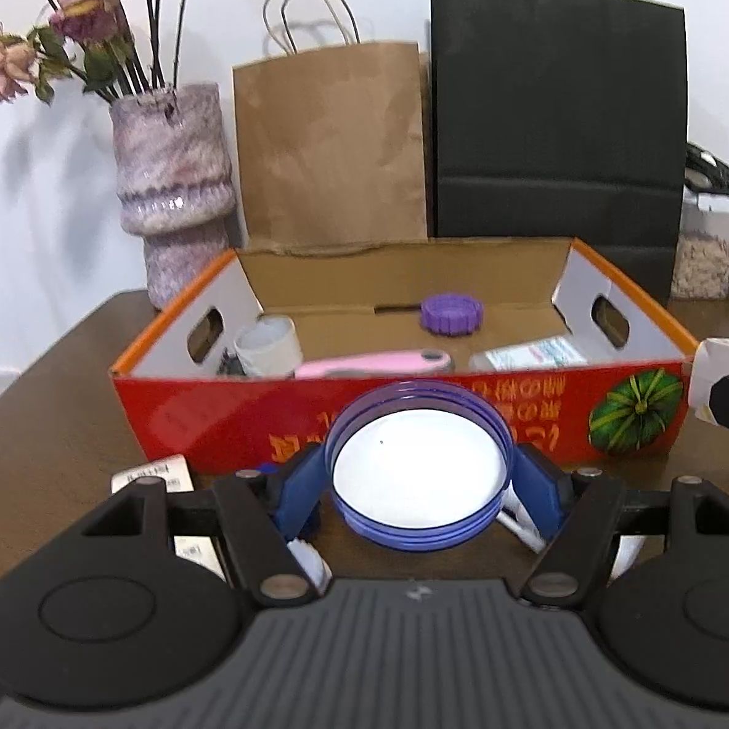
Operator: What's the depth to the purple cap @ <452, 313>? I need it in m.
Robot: About 0.389 meters from the camera.
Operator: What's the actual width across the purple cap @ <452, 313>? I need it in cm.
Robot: Around 5.3 centimeters across.
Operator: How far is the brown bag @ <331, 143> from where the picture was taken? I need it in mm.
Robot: That's 429 millimeters.
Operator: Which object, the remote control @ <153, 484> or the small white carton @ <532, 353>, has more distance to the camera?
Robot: Looks like the small white carton.
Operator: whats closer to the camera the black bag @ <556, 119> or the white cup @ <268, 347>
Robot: The white cup, by the look of it.
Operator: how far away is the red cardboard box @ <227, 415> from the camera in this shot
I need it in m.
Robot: The depth is 0.220 meters.
